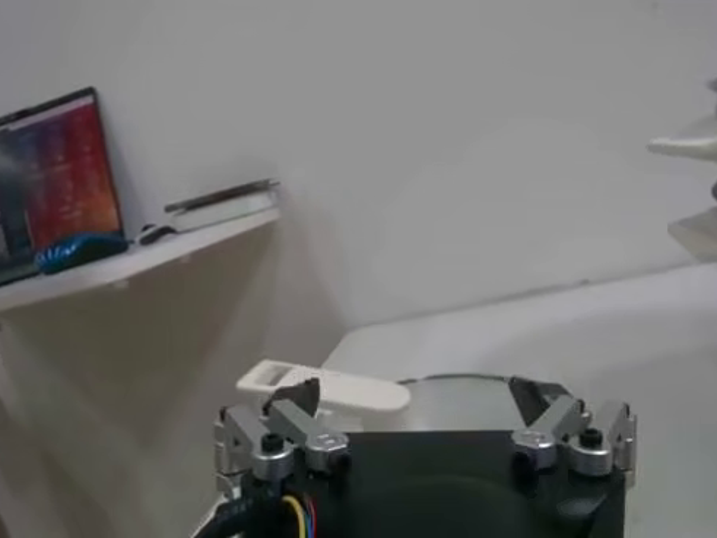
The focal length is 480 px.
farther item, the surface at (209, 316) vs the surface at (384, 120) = surface at (209, 316)
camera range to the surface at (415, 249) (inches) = 27.4
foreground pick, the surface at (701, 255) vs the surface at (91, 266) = surface at (701, 255)
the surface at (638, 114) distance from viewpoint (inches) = 22.8
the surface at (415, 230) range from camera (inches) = 27.2
